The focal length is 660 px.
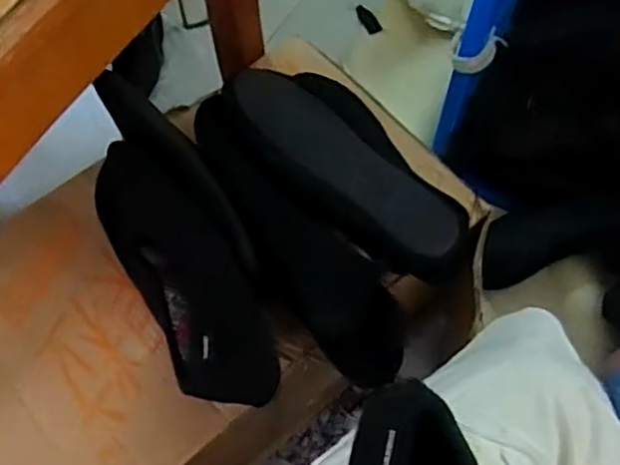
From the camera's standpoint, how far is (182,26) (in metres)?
1.165

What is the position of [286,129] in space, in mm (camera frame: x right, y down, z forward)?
(-22, -95, 612)

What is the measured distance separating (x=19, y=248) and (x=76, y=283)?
0.256ft

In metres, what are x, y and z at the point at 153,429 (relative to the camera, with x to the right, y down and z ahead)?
(-0.139, 0.174, 0.587)

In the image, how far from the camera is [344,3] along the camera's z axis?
1174 millimetres

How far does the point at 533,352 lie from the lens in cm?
50.3

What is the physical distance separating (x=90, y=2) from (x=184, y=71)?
2.154 ft

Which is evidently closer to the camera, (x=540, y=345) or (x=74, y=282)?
(x=540, y=345)

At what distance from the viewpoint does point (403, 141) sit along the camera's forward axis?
72.4cm

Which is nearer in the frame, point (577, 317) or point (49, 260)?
point (49, 260)

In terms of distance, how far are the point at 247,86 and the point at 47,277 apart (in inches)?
10.67

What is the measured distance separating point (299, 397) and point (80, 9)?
0.456m

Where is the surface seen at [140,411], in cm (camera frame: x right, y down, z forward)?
(-15.1, 15.9, 58.9)

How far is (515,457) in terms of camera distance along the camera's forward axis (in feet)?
1.498

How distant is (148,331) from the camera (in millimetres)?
614

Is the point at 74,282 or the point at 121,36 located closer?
the point at 121,36

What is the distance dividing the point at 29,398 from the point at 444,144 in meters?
0.634

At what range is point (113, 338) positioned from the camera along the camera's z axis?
0.614 m

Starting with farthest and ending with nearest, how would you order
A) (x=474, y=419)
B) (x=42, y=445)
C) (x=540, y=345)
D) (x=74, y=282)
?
(x=74, y=282)
(x=42, y=445)
(x=540, y=345)
(x=474, y=419)

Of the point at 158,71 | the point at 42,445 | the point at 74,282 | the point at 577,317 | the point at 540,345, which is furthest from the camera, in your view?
the point at 158,71

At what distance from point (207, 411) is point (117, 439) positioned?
0.266ft

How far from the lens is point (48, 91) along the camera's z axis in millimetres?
498

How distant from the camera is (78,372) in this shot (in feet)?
1.969
